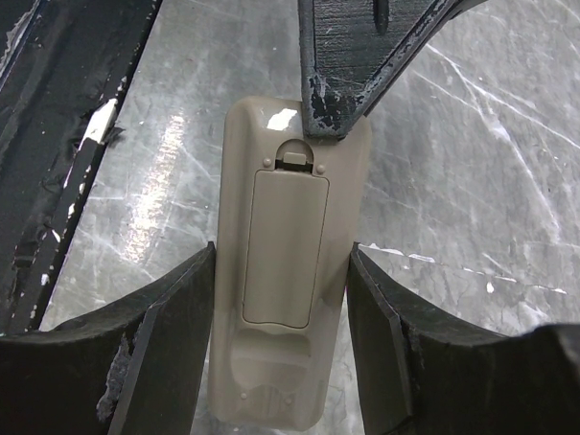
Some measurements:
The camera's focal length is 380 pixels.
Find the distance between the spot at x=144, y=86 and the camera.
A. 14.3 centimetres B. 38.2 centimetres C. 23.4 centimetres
C
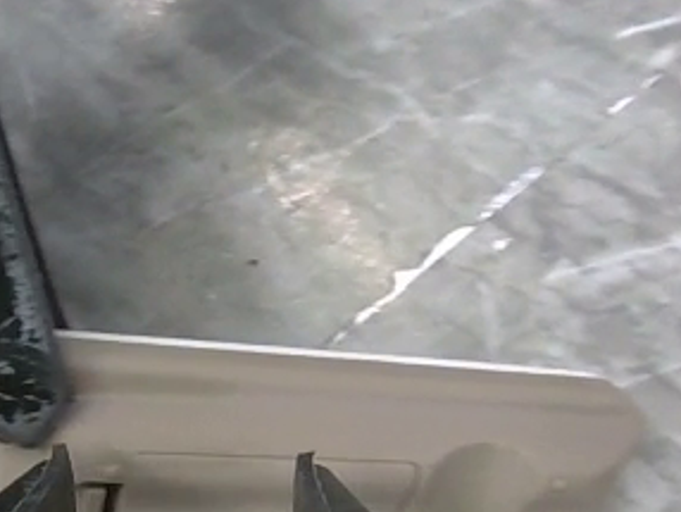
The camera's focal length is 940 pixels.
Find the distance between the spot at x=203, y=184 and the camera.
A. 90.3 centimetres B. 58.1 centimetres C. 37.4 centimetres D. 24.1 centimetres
D
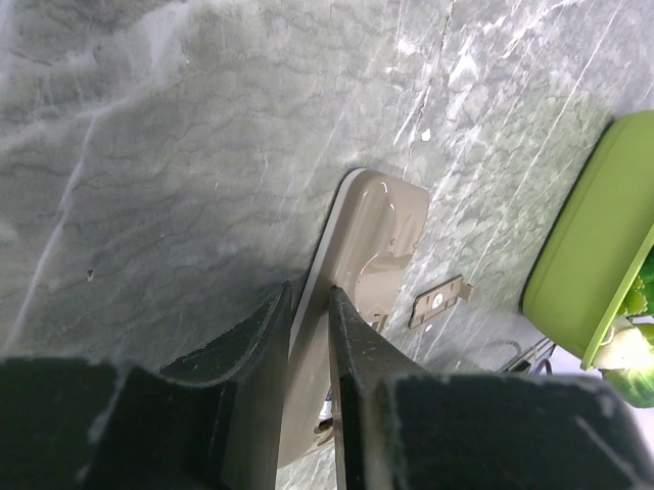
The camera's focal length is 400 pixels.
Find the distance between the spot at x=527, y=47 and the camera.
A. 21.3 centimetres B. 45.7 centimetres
A
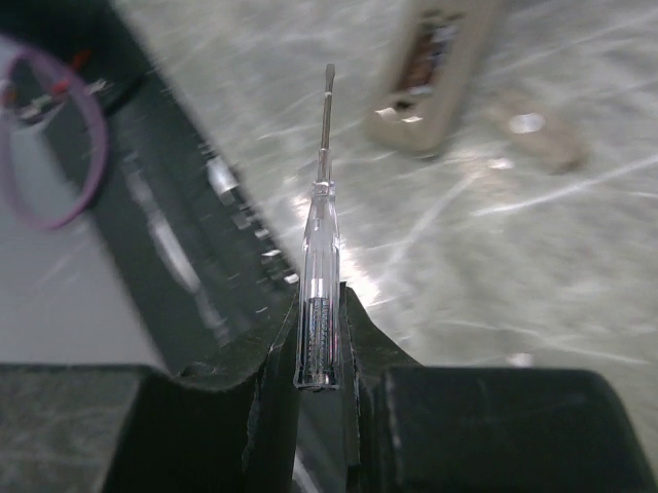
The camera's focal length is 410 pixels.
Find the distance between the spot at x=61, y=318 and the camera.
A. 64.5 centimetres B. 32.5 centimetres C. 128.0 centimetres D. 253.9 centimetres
B
